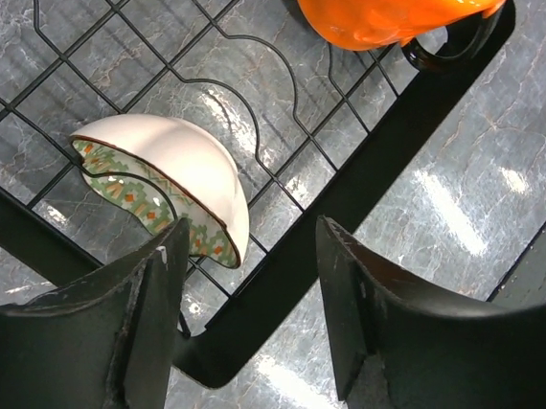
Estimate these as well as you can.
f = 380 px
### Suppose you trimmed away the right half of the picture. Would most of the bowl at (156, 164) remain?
Yes

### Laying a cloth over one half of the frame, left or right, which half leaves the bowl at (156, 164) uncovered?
Right

